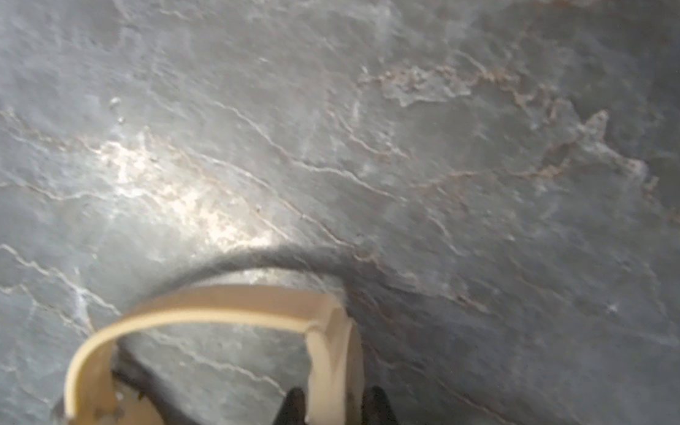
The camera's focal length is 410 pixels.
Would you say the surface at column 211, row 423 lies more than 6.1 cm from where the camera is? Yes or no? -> yes
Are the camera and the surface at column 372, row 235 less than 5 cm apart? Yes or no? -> no
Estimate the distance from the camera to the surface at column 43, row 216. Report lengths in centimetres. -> 11.1 cm
